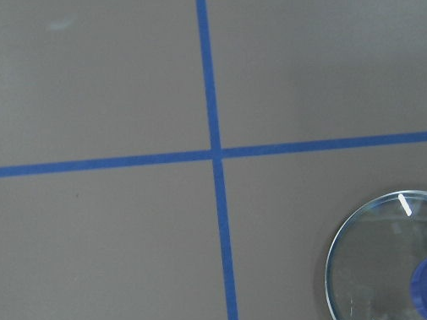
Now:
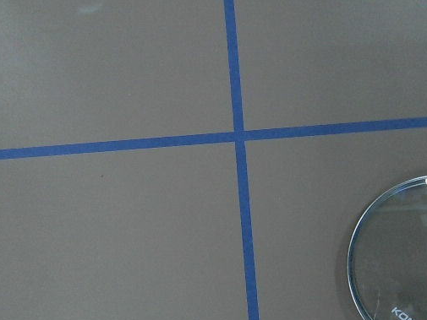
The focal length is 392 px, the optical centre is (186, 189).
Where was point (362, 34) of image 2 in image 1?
[334, 52]
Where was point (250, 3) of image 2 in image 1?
[225, 20]
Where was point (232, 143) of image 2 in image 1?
[210, 161]
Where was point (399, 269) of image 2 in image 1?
[374, 282]
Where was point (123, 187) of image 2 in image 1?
[100, 207]
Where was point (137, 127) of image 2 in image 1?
[113, 145]
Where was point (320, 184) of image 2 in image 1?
[296, 200]
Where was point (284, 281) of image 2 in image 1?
[264, 298]
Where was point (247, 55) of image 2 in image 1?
[222, 72]
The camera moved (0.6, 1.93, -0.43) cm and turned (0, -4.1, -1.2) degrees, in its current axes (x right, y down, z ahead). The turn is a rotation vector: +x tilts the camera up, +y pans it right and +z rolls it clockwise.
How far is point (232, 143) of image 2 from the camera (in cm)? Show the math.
In image 1: (210, 161)
Lens distortion: small
Corrected for the turn = (210, 161) rotated by (0, 4.1, 1.2) degrees = (239, 162)
Parallax in y = 162 - 143 = 19 px
Pixels from centre = 162 - 189 = -27 px
Depth = (focal length * move down - pixels from centre * move ahead) / parallax = (392 * 1.93 - (-27) * (-0.43)) / 19 = (756.56 - 11.61) / 19 = 744.95 / 19 = 39.2 cm
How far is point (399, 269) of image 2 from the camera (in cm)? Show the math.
In image 1: (374, 282)
Lens distortion: small
Corrected for the turn = (374, 282) rotated by (0, 4.1, 1.2) degrees = (408, 290)
Parallax in y = 290 - 269 = 21 px
Pixels from centre = 290 - 189 = 101 px
Depth = (focal length * move down - pixels from centre * move ahead) / parallax = (392 * 1.93 - 101 * (-0.43)) / 21 = (756.56 - (-43.43)) / 21 = 799.99 / 21 = 38.1 cm
